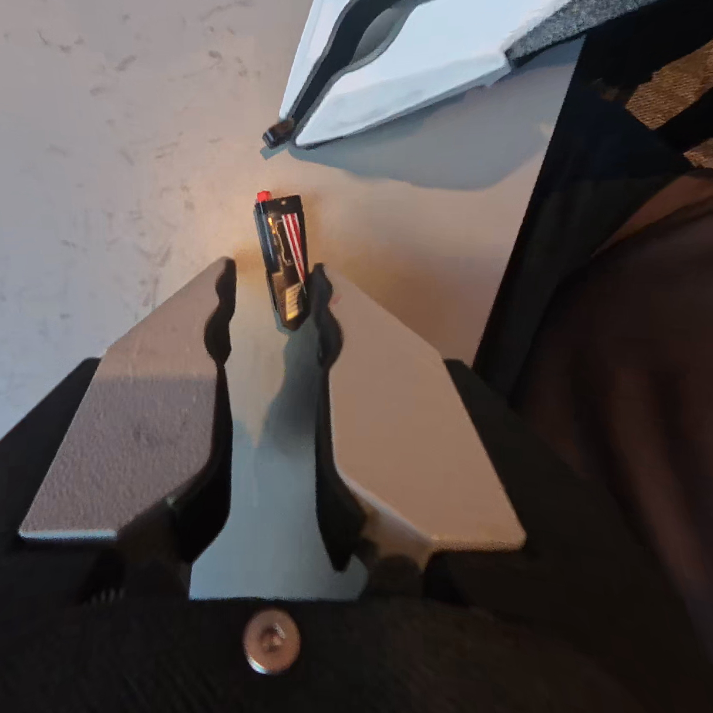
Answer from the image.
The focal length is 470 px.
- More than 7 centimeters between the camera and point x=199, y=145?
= yes
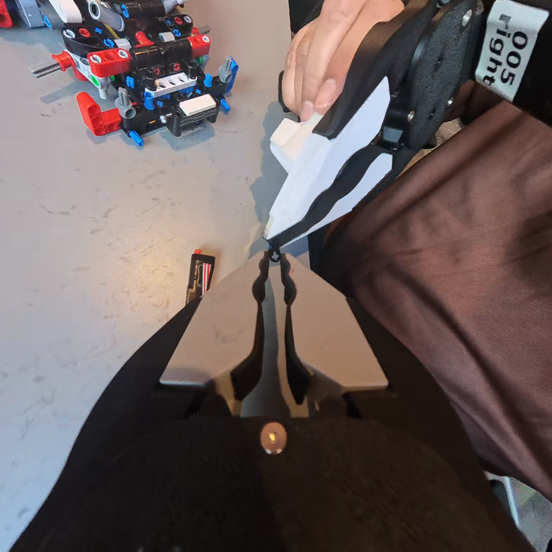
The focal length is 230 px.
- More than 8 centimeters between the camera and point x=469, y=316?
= yes
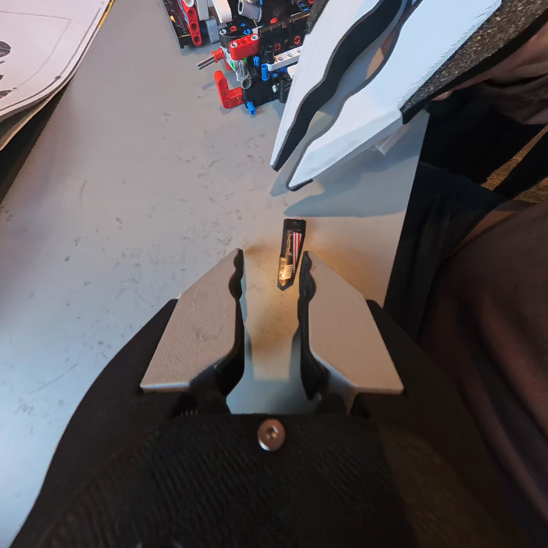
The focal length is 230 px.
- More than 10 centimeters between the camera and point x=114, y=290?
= yes
